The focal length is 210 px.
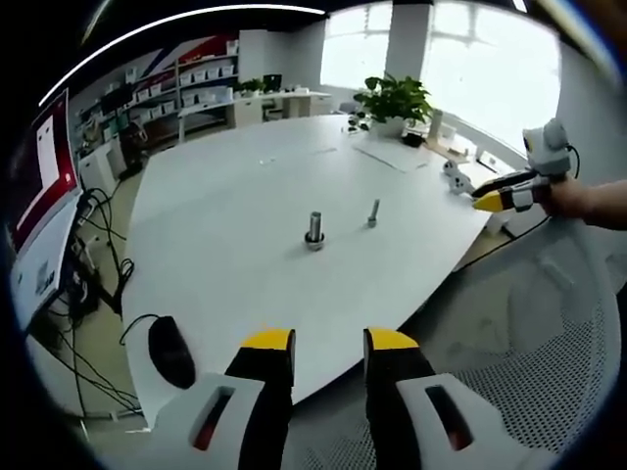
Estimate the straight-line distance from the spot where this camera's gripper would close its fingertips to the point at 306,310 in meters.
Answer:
0.169

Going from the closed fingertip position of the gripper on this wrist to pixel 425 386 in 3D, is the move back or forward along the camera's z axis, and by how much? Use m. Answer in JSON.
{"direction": "back", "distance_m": 0.073}

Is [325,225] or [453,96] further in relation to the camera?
[453,96]

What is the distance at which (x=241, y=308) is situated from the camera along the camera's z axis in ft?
0.902

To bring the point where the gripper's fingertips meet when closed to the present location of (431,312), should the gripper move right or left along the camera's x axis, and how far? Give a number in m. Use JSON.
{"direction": "right", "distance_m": 0.185}

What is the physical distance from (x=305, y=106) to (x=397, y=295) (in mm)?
3482

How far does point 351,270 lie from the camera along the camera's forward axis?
1.117ft

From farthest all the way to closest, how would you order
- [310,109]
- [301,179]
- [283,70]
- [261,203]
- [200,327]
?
[283,70] → [310,109] → [301,179] → [261,203] → [200,327]

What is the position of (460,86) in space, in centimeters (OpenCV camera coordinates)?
(162.3, -181.3, 157.0)

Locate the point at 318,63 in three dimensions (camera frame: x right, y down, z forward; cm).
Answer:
(-13.2, -364.8, 318.4)

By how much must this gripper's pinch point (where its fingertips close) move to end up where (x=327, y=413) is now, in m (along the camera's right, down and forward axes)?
(0.006, 0.162, 0.061)

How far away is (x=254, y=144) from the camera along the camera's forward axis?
75.6 cm

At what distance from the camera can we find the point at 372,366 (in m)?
0.072

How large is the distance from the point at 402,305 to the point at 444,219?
0.294m

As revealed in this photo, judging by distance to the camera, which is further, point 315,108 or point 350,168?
point 315,108

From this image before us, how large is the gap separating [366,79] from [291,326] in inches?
44.28

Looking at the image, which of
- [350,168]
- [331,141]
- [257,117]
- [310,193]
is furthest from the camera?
[257,117]

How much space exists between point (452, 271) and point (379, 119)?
76.5 cm

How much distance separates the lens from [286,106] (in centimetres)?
329.4

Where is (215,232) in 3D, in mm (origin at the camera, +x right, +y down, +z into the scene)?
(-225, -12, 382)

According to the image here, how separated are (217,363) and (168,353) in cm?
7.3

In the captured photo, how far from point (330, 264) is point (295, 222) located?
12.5 cm

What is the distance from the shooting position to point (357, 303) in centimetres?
29.8

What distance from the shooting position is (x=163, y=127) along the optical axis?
324.3cm

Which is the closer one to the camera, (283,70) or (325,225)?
(325,225)

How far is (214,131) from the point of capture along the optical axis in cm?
348.5

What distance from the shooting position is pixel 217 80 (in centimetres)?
334.0
